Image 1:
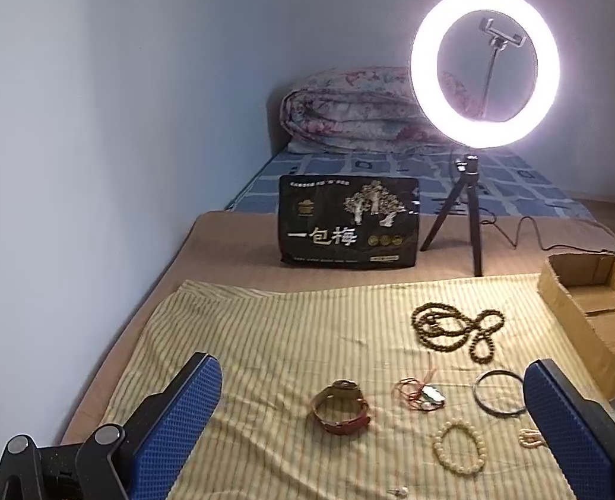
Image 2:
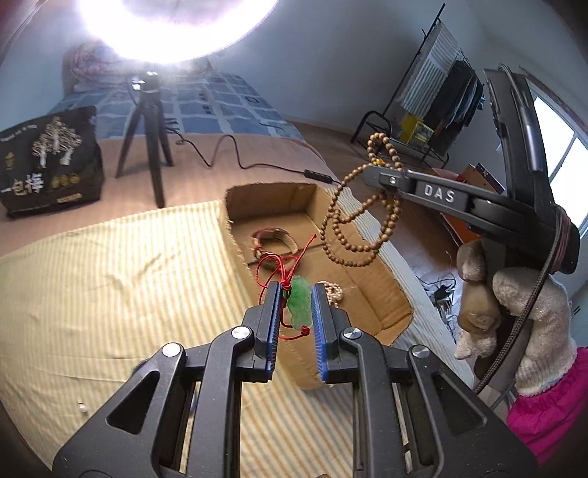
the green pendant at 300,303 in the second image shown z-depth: 123 millimeters
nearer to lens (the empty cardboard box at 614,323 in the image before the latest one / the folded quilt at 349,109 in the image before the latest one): the empty cardboard box
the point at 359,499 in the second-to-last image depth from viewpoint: 277 millimeters
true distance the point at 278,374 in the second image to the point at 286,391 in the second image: 22 millimeters
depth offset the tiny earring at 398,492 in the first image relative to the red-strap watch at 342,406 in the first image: -98 millimeters
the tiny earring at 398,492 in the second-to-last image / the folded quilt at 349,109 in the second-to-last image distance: 1246 millimeters
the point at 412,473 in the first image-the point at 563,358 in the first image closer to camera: the point at 412,473 in the first image
